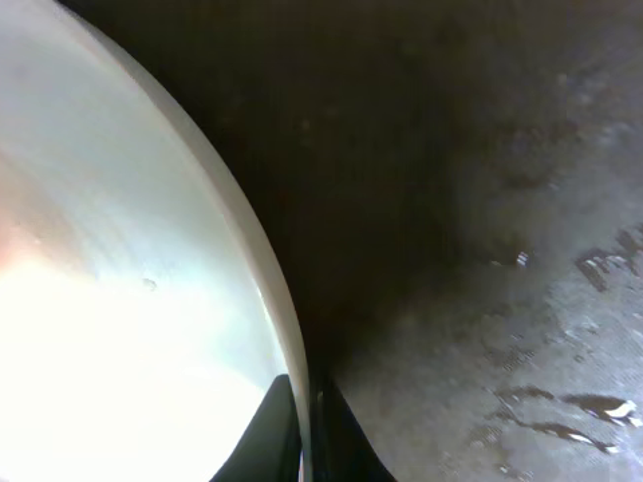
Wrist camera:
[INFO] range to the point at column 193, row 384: 11.1 cm
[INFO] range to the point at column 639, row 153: 6.6 cm
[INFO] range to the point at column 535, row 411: 8.4 cm
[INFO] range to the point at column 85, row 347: 12.0 cm
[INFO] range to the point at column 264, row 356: 9.9 cm
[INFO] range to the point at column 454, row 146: 7.3 cm
